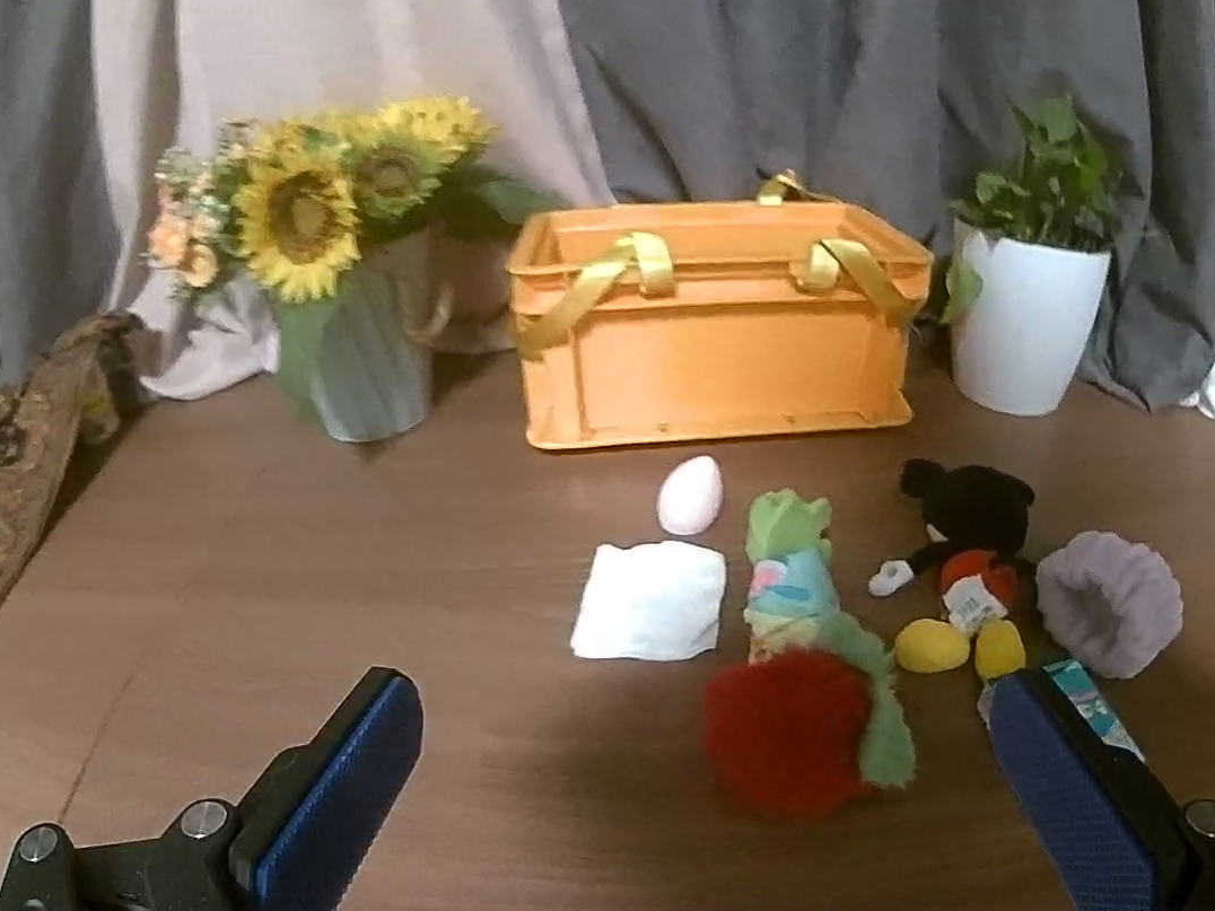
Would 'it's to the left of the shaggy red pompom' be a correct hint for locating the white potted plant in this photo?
no
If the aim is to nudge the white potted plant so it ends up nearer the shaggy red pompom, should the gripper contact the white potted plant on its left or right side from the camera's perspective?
right
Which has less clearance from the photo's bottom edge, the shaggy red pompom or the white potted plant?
the shaggy red pompom
